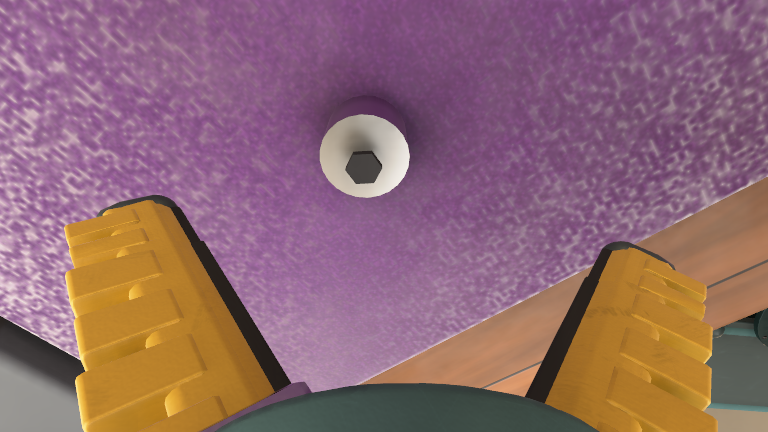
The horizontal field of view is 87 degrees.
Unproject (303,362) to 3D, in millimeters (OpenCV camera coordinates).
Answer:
(-53, 97, 267)

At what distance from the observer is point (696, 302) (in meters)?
0.09

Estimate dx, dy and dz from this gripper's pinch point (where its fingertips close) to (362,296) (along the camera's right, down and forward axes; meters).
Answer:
(-0.015, 0.033, 0.119)

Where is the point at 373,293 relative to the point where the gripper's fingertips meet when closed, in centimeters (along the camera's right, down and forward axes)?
(-0.8, 3.1, 11.8)

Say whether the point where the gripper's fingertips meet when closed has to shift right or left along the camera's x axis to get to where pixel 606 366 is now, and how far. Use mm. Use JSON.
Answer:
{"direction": "right", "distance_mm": 37}

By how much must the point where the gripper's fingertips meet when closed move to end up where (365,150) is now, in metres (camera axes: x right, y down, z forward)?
(-0.010, -0.040, 0.043)

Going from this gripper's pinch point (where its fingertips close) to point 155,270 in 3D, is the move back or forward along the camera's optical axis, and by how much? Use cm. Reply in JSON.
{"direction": "back", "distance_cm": 3.9}

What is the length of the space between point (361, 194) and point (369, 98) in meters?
0.04

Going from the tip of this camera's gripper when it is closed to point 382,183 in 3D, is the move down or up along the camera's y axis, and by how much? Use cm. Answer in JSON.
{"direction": "up", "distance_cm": 2.7}

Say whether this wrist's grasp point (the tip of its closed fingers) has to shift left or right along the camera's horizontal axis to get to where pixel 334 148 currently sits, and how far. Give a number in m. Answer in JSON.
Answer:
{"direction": "left", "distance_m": 0.022}

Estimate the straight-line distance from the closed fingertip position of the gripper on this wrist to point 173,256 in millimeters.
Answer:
57

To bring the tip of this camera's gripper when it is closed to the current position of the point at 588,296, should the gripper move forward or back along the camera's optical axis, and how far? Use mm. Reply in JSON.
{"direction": "back", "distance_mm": 25}

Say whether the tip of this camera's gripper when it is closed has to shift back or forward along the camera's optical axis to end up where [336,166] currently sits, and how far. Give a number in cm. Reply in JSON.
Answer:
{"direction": "forward", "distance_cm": 4.6}

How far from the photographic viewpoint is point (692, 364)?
0.244ft

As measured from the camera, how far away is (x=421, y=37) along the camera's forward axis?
16.3 centimetres

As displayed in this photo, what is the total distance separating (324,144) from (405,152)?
32 mm

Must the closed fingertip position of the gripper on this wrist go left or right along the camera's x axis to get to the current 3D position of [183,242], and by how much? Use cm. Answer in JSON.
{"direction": "left", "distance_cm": 4.6}

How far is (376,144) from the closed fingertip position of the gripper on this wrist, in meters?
0.06

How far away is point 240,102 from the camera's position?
0.578 ft

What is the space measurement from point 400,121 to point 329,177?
1.48 inches
